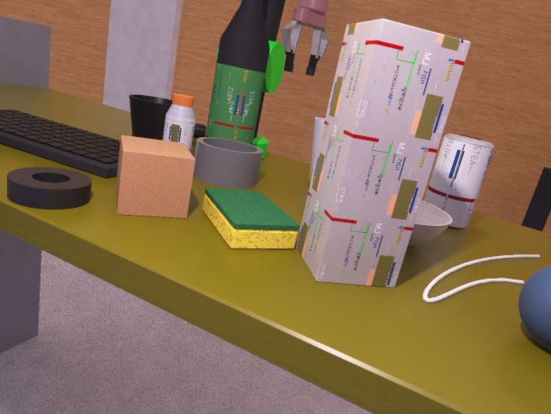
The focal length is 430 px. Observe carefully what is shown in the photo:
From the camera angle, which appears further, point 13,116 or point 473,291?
point 13,116

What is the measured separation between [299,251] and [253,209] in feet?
0.20

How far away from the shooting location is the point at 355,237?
1.134 feet

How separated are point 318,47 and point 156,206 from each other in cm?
73.9

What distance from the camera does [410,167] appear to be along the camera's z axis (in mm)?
335

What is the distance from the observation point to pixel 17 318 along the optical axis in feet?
4.18

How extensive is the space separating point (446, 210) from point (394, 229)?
270mm

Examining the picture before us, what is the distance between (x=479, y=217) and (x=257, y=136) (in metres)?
0.41

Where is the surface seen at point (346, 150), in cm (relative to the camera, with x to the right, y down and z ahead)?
(5.4, -4.3, 32.5)

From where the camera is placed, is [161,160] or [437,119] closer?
[437,119]

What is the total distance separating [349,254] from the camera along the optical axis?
34.9cm

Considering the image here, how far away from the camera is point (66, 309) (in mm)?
1516

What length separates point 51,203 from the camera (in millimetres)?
383

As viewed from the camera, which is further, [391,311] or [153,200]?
[153,200]

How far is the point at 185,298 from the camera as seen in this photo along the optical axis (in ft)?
1.02

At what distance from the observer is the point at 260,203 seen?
441 mm

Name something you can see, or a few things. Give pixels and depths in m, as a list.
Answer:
- bottle (180, 121): 0.607 m
- box (153, 178): 0.403 m

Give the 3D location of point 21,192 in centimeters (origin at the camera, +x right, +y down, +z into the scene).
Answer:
(-22.1, -1.2, 37.8)
